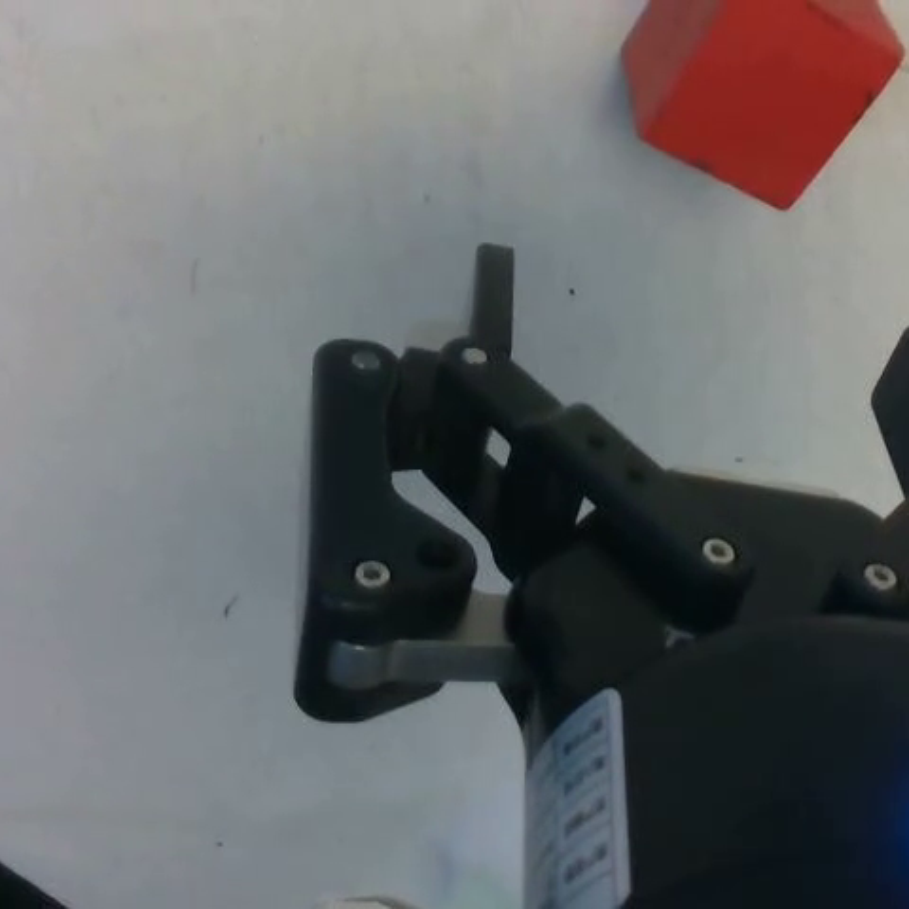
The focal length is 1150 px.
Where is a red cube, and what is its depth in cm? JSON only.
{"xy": [764, 84], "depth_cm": 28.1}
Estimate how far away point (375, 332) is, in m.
0.393
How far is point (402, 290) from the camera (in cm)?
38.1
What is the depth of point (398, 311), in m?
0.388
